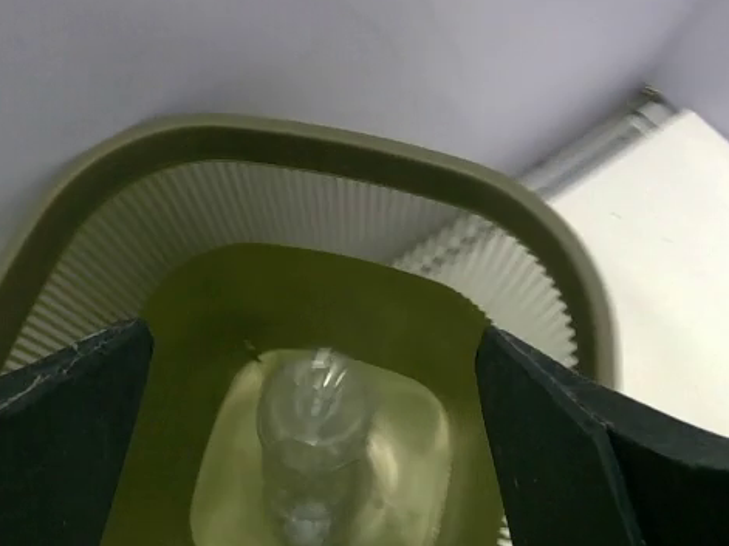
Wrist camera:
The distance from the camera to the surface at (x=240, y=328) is 18.6 inches.
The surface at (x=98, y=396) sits 4.6 inches from the camera.
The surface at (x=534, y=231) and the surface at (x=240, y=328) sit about 10.9 inches from each other.
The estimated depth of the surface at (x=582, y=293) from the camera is 9.6 inches.
